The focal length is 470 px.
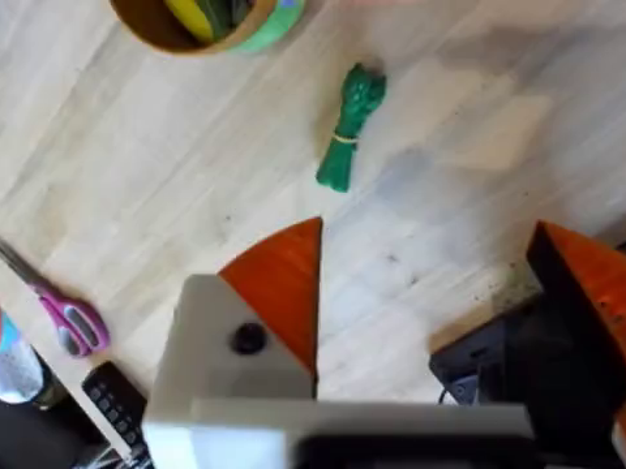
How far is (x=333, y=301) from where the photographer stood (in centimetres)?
42.0

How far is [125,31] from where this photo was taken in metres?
0.446

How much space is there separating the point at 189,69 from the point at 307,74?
11.6cm

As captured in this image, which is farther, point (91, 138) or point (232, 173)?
point (91, 138)

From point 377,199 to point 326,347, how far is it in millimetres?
145

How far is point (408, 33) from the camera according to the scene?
1.143 feet

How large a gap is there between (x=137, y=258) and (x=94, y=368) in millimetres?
181

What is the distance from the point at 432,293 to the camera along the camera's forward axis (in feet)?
1.264

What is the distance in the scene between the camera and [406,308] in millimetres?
396

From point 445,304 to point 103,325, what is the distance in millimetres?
390

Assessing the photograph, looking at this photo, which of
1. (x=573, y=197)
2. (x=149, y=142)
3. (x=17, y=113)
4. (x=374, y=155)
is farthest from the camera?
(x=17, y=113)

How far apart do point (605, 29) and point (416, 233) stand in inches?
7.14

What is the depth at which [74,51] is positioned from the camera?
478mm

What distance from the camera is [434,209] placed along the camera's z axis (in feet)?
1.209

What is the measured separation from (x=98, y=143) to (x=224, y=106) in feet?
0.539

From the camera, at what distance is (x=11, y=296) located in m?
0.610

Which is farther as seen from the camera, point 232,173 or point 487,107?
point 232,173

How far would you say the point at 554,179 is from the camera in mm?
334

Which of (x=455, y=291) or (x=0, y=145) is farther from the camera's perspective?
(x=0, y=145)

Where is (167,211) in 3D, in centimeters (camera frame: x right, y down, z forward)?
(-14.5, -2.3, 47.1)

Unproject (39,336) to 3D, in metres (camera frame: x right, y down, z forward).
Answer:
(-0.351, 0.131, 0.603)

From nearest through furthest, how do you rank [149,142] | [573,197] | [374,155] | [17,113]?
[573,197] → [374,155] → [149,142] → [17,113]

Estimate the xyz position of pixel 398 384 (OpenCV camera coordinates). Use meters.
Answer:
(0.075, 0.132, 0.416)
